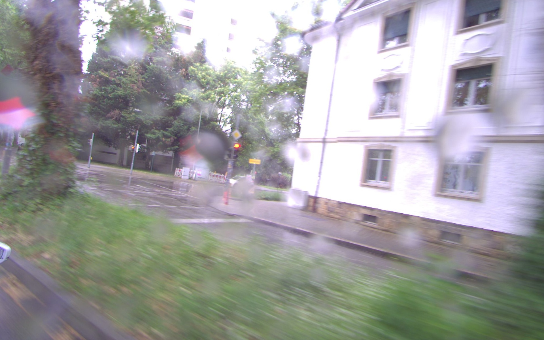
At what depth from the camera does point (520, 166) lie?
8.84m

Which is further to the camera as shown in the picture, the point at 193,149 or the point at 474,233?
the point at 193,149

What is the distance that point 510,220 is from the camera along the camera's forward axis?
887 cm

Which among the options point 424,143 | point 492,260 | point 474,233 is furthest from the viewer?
point 424,143

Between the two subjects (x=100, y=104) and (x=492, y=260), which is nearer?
(x=492, y=260)

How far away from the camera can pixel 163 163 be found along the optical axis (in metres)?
49.6

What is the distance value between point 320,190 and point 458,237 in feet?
21.5

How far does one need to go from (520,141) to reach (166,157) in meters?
48.9

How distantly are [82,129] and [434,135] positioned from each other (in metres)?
11.4

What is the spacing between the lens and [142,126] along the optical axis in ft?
108

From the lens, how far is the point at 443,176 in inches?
413

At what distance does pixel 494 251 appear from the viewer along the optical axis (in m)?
8.99

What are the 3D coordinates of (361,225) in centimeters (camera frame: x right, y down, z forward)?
(387, 205, 1231)

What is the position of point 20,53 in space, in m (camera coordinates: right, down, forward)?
(-5.11, -2.41, 5.65)

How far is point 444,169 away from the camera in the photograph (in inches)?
414

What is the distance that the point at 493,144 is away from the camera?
368 inches

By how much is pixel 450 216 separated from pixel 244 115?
98.8 ft

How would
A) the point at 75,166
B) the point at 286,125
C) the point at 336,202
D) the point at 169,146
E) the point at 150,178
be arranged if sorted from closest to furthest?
the point at 75,166, the point at 336,202, the point at 286,125, the point at 150,178, the point at 169,146

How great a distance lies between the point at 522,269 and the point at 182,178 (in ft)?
102

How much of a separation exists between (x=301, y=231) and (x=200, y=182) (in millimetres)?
25338

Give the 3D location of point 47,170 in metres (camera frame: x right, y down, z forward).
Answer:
(-4.52, -0.14, 5.61)

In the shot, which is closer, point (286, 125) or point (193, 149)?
point (286, 125)

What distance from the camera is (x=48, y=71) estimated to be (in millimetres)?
5519
